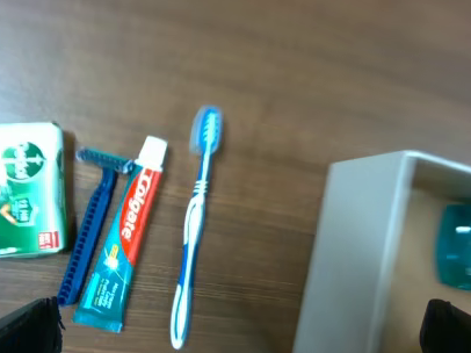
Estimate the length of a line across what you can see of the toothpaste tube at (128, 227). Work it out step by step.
True size: about 14.6 cm
Edges: (96, 326), (159, 138)
Apparent size = sqrt((159 - 96)^2 + (326 - 138)^2) = 198 px
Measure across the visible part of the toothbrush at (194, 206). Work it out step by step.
True size: about 18.5 cm
Edges: (173, 346), (210, 106)
Apparent size = sqrt((210 - 173)^2 + (346 - 106)^2) = 243 px
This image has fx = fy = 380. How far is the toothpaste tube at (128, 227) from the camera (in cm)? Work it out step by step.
Depth = focal length * true size / apparent size = 380 * 14.6 / 198 = 28.0 cm
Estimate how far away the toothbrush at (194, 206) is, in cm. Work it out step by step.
Depth = focal length * true size / apparent size = 380 * 18.5 / 243 = 28.9 cm
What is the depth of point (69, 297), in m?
0.266
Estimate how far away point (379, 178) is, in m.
0.249
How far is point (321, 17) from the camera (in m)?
0.338
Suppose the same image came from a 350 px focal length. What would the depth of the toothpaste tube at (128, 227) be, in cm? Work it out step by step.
Depth = focal length * true size / apparent size = 350 * 14.6 / 198 = 25.8 cm
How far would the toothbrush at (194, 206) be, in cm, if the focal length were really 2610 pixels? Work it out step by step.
Depth = focal length * true size / apparent size = 2610 * 18.5 / 243 = 198.7 cm
